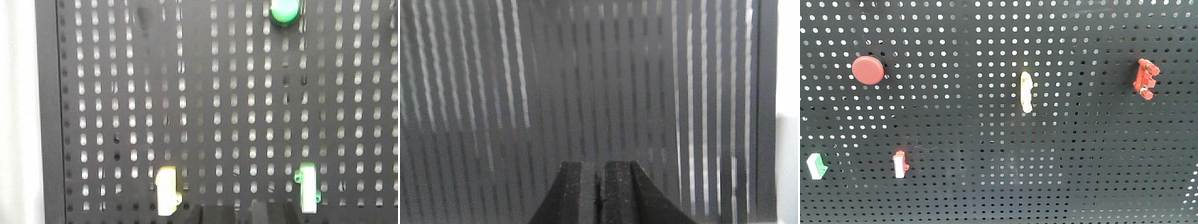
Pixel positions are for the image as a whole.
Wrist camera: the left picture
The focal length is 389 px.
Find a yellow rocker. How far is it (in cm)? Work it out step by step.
Location: (165, 189)
Edge pixels: (167, 166), (170, 215)
Apparent span = √((170 - 167)² + (215 - 166)²) = 49 px
Real span ≈ 4.4 cm
Depth = focal length × real span / apparent span = 389 × 4.4 / 49 = 34.9 cm
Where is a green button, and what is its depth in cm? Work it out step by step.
Location: (284, 5)
Edge pixels: (270, 3), (300, 6)
Apparent span = √((300 - 270)² + (6 - 3)²) = 30 px
Real span ≈ 2.5 cm
Depth = focal length × real span / apparent span = 389 × 2.5 / 30 = 32.4 cm
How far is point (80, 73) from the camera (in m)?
0.367
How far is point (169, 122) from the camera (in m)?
0.357
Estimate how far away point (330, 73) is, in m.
0.349
